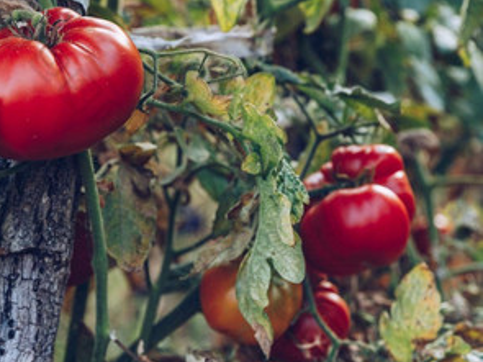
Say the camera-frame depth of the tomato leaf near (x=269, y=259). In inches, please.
29.5 inches
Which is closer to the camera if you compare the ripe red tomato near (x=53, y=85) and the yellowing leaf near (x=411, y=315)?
The ripe red tomato
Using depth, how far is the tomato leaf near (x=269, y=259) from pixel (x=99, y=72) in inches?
6.9 inches
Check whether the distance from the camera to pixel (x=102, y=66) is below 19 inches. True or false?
False
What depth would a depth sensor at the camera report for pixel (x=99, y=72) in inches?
25.0 inches
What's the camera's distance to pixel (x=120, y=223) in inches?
29.9 inches
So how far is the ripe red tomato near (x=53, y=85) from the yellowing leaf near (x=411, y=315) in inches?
12.4 inches
